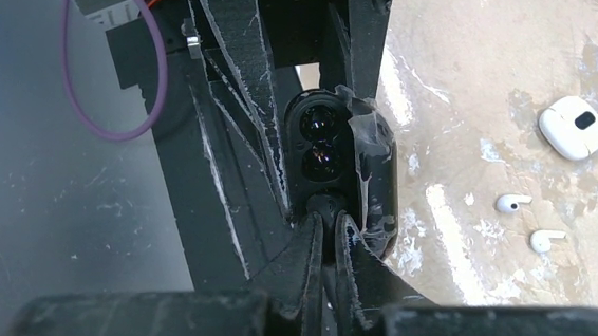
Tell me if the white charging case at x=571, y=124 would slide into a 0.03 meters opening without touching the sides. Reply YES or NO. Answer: NO
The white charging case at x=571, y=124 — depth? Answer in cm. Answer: 35.1
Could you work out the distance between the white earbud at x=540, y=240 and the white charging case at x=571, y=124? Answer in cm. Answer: 10.2
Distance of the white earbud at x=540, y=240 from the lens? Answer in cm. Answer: 35.0
